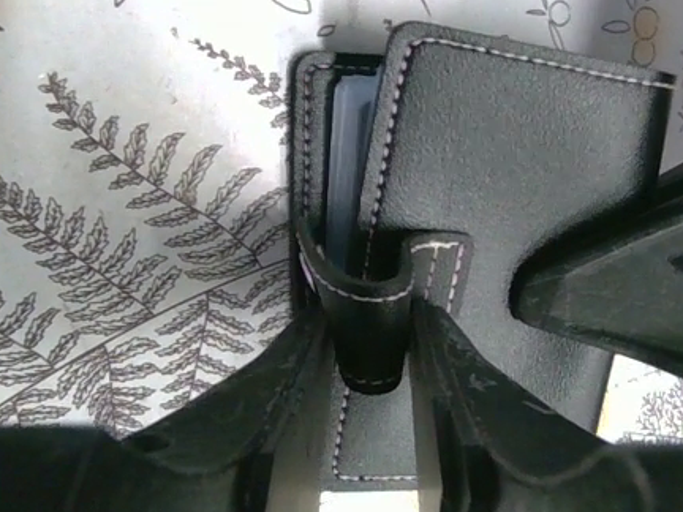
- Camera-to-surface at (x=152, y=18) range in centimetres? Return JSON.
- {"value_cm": 13.2}
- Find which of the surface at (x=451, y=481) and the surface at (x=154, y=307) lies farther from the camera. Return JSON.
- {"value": "surface at (x=154, y=307)"}
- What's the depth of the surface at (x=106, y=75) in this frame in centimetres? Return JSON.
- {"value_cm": 13.1}
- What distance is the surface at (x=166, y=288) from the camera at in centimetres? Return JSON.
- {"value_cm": 14.5}
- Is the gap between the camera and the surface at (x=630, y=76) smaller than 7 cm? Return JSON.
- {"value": false}
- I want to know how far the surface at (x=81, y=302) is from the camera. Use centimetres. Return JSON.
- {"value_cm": 13.8}
